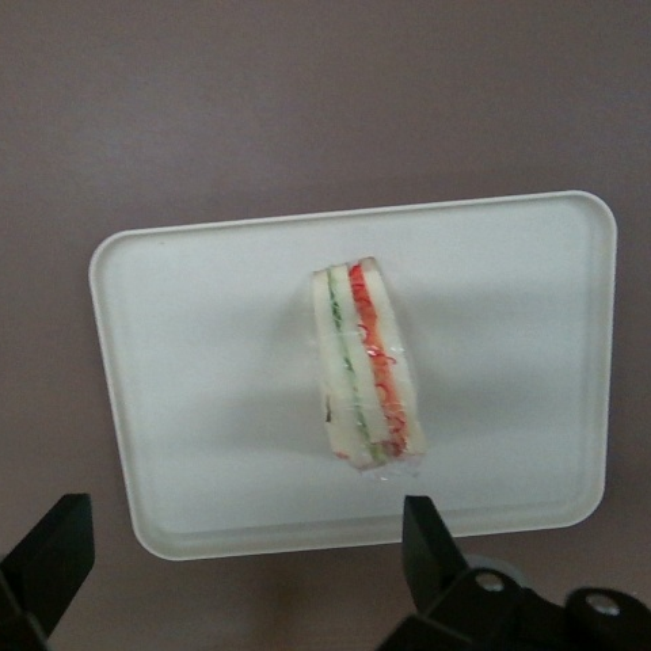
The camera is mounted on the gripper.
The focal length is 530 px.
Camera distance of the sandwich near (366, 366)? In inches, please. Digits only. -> 13.2
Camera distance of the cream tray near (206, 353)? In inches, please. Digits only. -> 15.7
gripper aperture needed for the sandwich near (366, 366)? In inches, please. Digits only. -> 2.2
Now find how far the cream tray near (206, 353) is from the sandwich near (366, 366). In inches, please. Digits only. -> 5.1
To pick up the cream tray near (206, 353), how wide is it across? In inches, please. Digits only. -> 10.6
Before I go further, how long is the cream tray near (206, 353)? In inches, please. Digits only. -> 15.0
